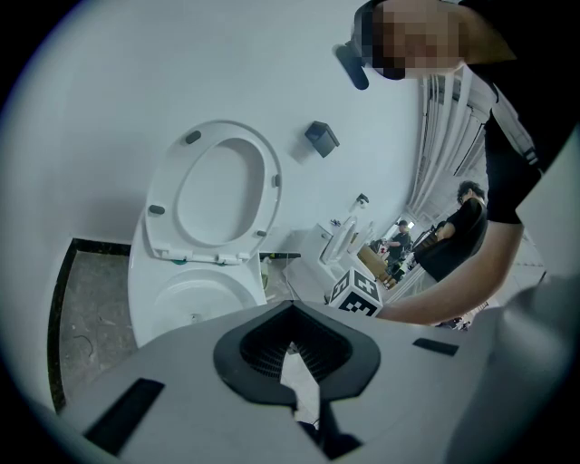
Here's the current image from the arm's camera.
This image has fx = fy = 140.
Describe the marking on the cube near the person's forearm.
The cube has black-and-white square marker patterns on its faces.
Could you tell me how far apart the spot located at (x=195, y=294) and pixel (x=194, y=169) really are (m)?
0.402 metres
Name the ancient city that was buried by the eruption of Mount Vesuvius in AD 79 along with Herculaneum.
The city was Pompeii.
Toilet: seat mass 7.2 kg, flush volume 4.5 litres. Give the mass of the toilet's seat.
The seat's mass is 7.2 kg.
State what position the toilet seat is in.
The toilet seat is raised upright.
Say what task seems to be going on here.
Someone seems to be using a hand-held gripper near a toilet, perhaps to collect demonstrations of handling it.
